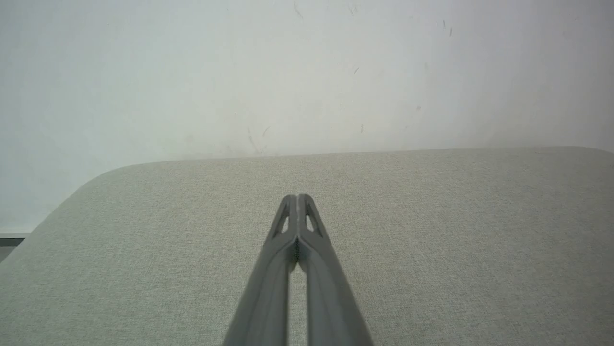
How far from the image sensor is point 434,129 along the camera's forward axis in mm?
573

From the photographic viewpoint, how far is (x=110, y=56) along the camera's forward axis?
45.0cm

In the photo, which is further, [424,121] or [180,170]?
[424,121]

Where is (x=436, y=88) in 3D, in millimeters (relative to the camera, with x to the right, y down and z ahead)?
(292, -174, 515)

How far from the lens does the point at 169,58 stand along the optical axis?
46.0 cm

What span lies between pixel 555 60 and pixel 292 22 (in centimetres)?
58.1

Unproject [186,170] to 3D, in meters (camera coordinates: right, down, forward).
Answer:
(-0.205, 0.007, 0.411)

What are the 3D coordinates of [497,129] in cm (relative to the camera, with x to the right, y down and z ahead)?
(48.8, -9.5, 58.0)

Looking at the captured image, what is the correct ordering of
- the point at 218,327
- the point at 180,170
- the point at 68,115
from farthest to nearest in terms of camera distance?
the point at 68,115 > the point at 180,170 > the point at 218,327

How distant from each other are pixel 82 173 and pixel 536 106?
116.4 cm

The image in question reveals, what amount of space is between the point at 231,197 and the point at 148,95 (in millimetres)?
348

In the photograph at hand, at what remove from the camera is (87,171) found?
602 mm

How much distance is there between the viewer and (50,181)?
2.014ft

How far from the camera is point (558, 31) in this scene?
451 millimetres

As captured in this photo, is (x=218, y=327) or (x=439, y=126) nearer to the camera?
(x=218, y=327)

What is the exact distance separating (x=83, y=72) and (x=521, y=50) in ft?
2.986

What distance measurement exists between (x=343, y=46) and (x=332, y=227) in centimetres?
36.3

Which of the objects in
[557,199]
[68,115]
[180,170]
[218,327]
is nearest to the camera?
[218,327]

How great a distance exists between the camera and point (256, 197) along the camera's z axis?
1.073 ft

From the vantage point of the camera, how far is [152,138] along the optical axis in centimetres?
55.9

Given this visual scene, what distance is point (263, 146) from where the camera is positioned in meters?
0.583

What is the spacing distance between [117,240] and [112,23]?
15.88 inches
